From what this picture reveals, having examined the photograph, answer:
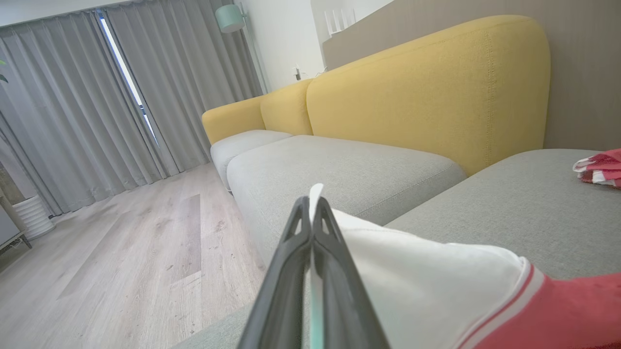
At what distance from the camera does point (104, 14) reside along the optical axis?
244.4 cm

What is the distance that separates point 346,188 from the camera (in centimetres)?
58.8

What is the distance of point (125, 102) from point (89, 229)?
1.602 m

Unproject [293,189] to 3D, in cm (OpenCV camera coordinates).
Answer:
(-4.7, 1.4, 65.8)

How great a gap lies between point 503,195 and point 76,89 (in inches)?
148.67

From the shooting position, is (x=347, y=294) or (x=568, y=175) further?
(x=568, y=175)

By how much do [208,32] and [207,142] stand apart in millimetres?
1367

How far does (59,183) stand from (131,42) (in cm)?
184.6

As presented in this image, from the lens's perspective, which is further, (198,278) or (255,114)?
(255,114)

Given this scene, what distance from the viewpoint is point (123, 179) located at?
2908mm

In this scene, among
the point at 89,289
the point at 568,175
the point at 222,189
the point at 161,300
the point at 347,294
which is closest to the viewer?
the point at 347,294

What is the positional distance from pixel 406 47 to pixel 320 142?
1.674 ft

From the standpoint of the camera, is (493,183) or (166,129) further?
(166,129)

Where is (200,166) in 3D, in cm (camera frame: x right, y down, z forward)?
(-146.5, -23.6, 312.3)

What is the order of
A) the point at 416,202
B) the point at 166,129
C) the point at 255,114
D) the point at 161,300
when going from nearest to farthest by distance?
1. the point at 416,202
2. the point at 161,300
3. the point at 255,114
4. the point at 166,129

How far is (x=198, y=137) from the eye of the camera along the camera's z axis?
3152mm

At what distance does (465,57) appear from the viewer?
58.5 centimetres

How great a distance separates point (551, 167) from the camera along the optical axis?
1.356 feet

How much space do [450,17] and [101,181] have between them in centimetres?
370.7

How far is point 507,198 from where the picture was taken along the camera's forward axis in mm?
359

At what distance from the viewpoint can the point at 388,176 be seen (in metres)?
0.601

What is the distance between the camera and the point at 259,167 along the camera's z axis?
94.9 centimetres

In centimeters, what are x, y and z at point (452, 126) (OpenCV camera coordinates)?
(40.5, -16.7, 66.7)
